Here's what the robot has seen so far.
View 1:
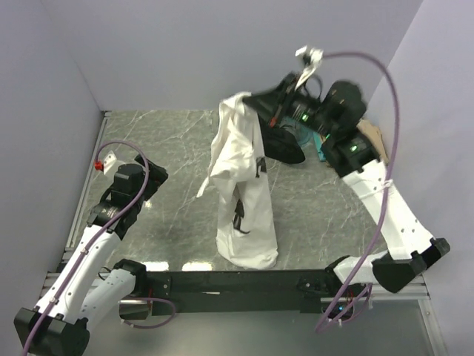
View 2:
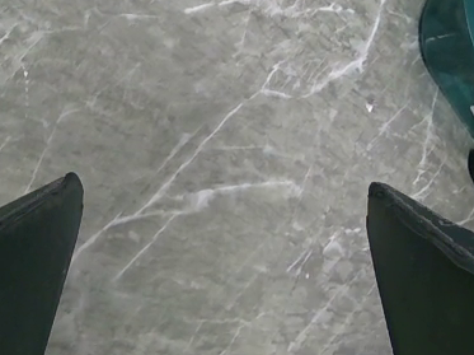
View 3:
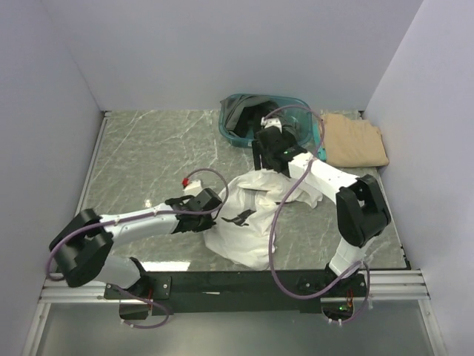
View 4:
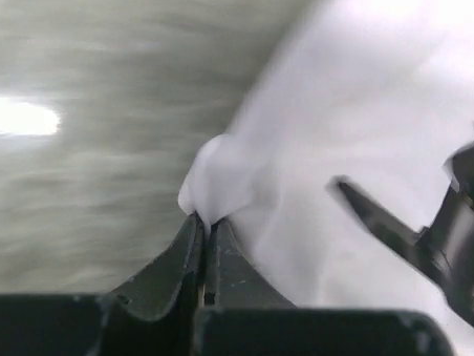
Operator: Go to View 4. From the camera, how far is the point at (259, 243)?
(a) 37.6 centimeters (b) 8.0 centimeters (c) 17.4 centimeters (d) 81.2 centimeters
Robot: c
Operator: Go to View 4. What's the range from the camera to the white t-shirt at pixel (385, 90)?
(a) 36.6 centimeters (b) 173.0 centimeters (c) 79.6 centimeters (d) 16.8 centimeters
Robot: d
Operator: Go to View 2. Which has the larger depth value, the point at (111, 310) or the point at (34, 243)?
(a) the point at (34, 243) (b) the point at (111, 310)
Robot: b
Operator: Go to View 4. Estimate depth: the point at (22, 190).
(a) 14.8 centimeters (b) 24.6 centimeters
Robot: a
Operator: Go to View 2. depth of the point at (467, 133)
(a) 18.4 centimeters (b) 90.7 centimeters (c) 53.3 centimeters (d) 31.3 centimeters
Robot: c
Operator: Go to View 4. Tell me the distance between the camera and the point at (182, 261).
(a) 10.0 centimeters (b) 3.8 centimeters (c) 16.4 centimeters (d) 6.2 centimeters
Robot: a
